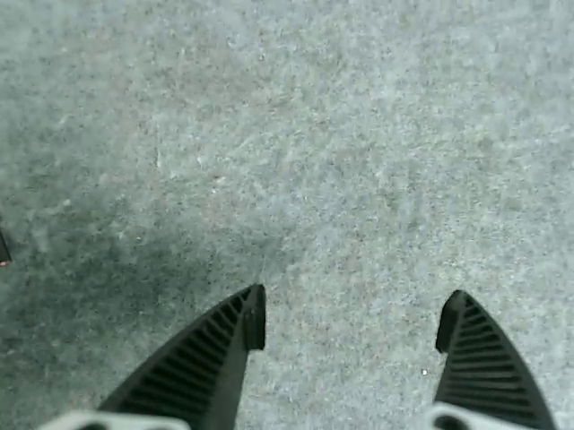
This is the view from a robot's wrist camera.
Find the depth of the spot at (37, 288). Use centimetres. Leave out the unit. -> 20.0
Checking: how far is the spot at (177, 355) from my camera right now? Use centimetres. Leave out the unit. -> 9.1
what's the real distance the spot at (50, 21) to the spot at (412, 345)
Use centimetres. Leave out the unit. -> 26.6
